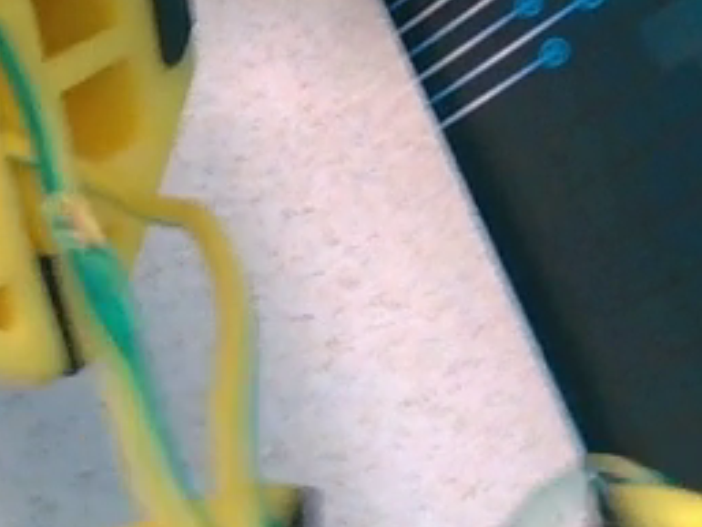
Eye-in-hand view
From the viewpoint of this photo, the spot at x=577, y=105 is 25.3 inches away.
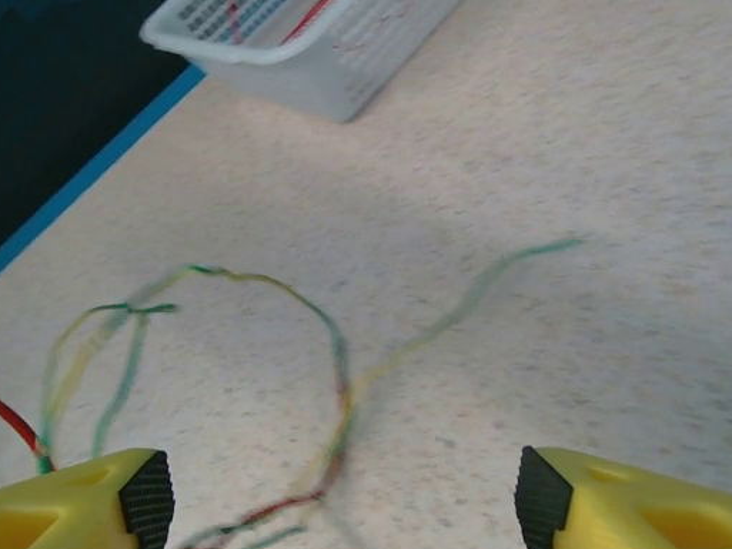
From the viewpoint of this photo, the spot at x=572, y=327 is 11.8 inches away.
